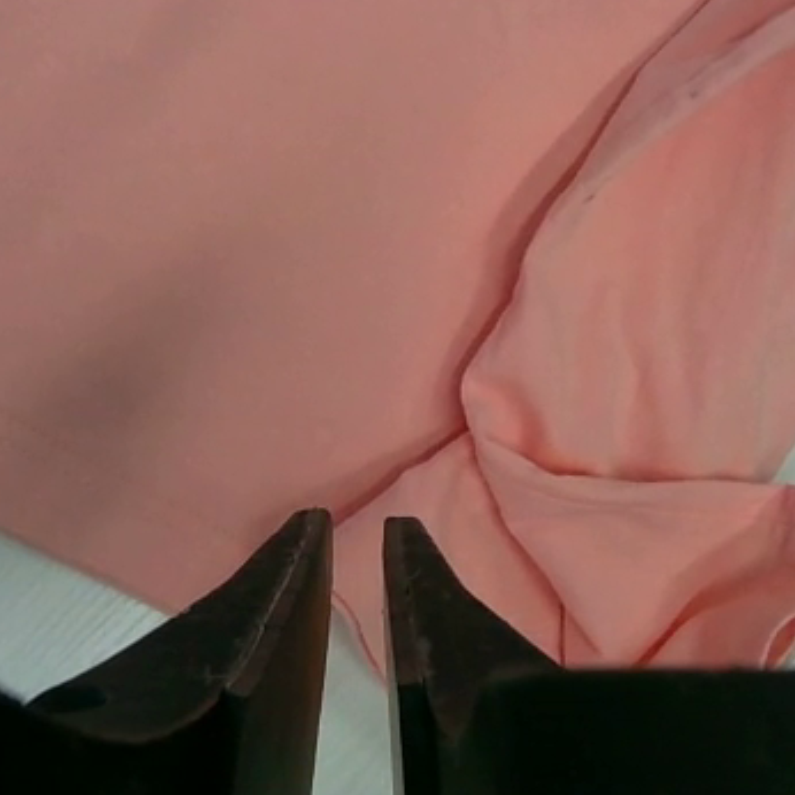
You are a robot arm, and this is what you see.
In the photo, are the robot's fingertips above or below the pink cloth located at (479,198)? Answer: below
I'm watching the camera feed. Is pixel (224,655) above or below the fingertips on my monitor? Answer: below
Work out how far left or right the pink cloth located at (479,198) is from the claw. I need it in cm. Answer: right: 3.0
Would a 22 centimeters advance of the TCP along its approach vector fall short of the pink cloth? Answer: no
